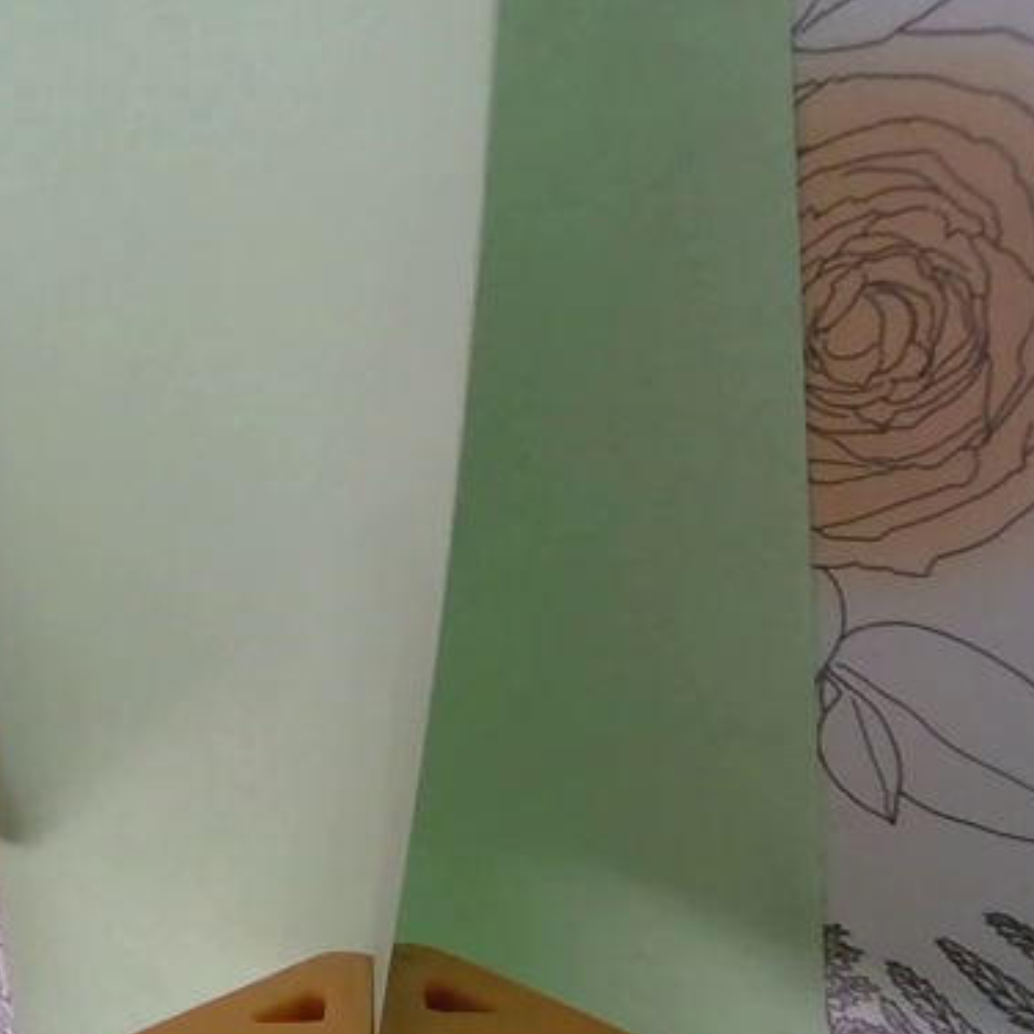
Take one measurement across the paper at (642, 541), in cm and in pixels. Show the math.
Actual size ≈ 3.3 cm
Edge pixels: (455, 541), (804, 541)
Size in the image = 804 − 455 = 349 px
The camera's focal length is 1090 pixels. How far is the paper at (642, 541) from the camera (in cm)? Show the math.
Distance = focal length × actual size ÷ size in the image = 1090 × 3.3 ÷ 349 = 10.3 cm
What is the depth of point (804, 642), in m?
0.091
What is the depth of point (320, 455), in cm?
12.0
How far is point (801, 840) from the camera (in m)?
0.094
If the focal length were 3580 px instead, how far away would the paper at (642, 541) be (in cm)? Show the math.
Distance = focal length × actual size ÷ size in the image = 3580 × 3.3 ÷ 349 = 33.9 cm
